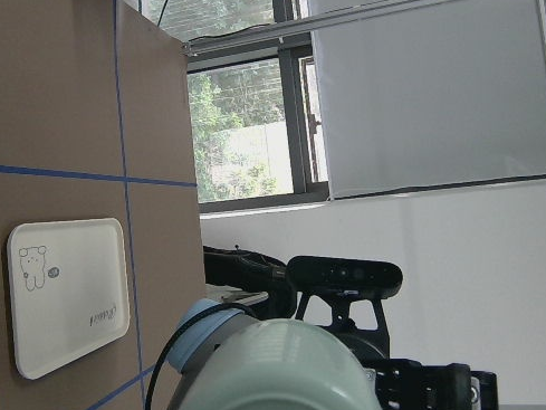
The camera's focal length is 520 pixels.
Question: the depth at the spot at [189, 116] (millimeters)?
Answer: 1422 mm

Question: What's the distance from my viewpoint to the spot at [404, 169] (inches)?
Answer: 98.3 in

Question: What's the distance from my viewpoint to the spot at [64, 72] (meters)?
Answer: 0.873 m

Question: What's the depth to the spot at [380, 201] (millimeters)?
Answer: 2445 mm

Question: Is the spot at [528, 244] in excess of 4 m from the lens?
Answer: No

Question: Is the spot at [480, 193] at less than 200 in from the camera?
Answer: Yes

